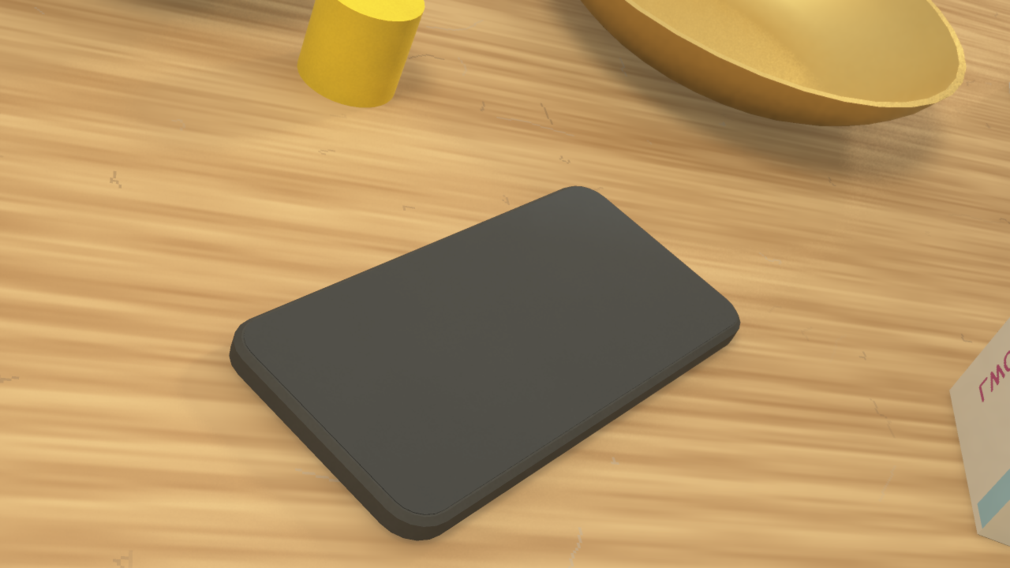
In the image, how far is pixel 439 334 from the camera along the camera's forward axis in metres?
0.320

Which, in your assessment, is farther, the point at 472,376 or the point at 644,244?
the point at 644,244

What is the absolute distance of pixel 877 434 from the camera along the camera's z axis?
36.5 cm

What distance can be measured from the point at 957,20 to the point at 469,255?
393 millimetres

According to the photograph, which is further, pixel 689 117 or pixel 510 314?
pixel 689 117

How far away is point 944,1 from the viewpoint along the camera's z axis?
65.0cm

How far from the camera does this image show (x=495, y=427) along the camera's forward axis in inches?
11.90

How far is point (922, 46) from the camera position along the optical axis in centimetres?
51.9

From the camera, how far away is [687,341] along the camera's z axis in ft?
1.156

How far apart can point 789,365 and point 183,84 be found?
0.642ft

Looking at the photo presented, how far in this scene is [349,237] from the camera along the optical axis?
1.143 feet

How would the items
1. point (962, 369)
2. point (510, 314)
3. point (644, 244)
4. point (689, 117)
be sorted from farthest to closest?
point (689, 117), point (962, 369), point (644, 244), point (510, 314)

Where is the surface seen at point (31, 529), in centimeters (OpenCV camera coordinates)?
(-9.2, 4.8, 24.9)

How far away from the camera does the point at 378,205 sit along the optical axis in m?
0.363

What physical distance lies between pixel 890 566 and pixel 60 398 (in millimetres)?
207

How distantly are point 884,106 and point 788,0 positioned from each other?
131 millimetres

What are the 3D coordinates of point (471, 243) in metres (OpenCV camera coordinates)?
(-0.009, -0.011, 0.351)
